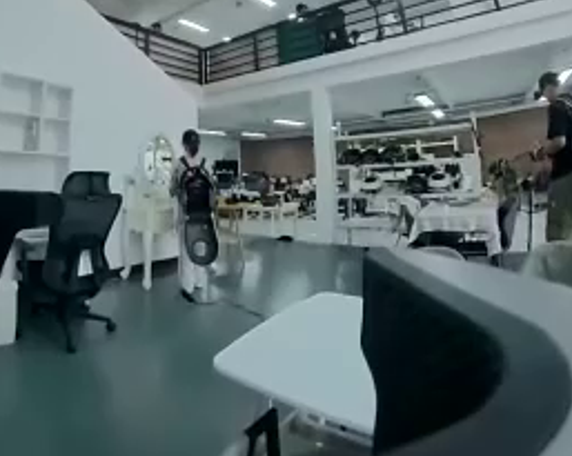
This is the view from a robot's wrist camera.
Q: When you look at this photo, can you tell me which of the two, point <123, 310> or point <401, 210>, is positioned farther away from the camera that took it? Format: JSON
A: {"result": "point <401, 210>"}
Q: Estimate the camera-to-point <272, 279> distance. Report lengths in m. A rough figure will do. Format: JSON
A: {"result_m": 4.1}
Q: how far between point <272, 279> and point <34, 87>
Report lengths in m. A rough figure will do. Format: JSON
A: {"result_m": 3.2}
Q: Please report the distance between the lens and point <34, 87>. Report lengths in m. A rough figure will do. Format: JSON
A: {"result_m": 2.2}
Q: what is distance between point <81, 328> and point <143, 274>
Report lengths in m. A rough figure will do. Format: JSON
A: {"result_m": 1.5}
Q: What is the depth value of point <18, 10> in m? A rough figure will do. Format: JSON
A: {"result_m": 1.9}
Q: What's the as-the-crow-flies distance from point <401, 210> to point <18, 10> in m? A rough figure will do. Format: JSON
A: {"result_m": 4.1}
